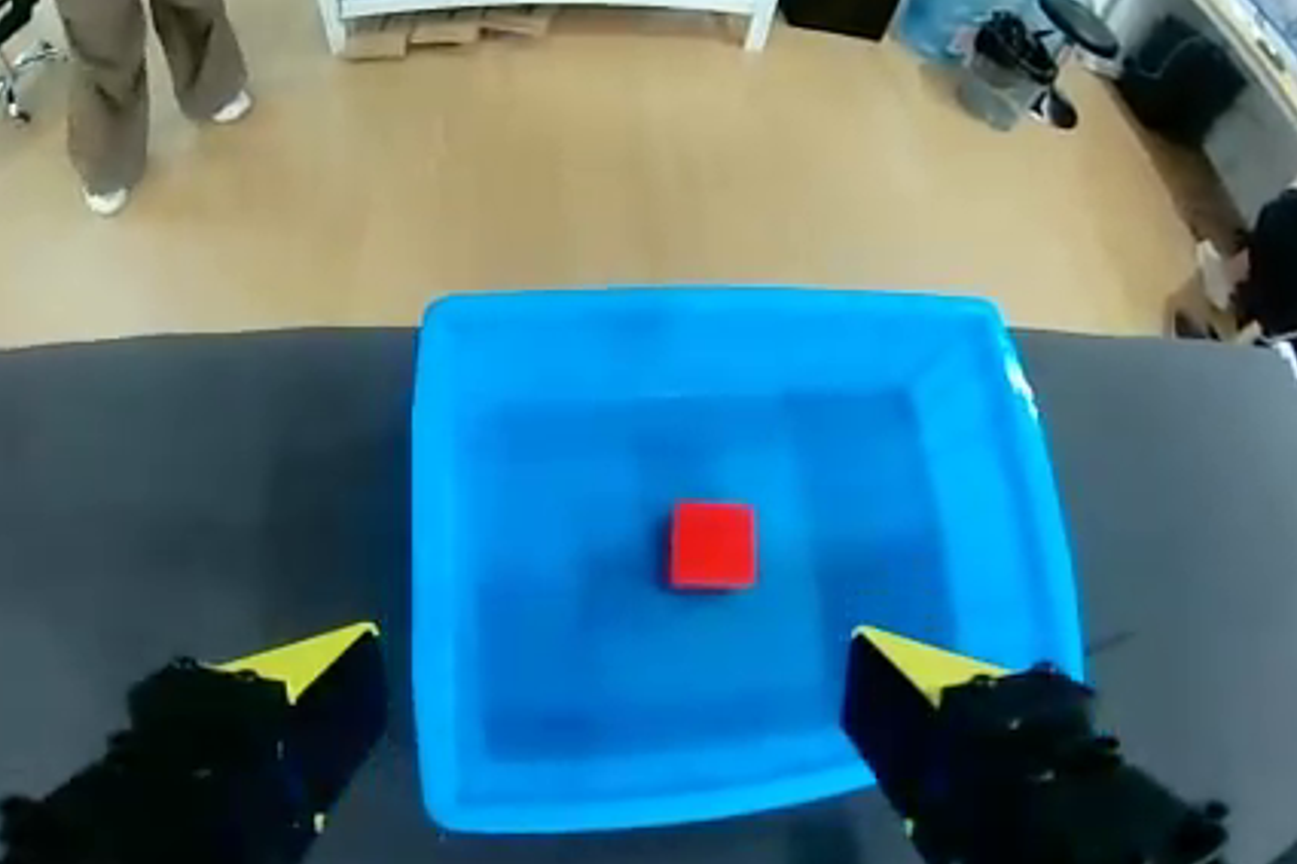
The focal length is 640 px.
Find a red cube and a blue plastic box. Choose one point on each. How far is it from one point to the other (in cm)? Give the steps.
Red cube: at (715, 554), depth ≈ 22.0 cm
Blue plastic box: at (593, 694), depth ≈ 22.5 cm
Gap across the image ≈ 7.2 cm
Depth gap = 22.5 − 22.0 = 0.5 cm
Straight-line distance = √(gap across the image² + depth gap²) = √(7.2² + 0.5²) = 7.2 cm
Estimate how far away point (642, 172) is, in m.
1.27
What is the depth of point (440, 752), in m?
0.15
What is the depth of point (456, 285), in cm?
112.9
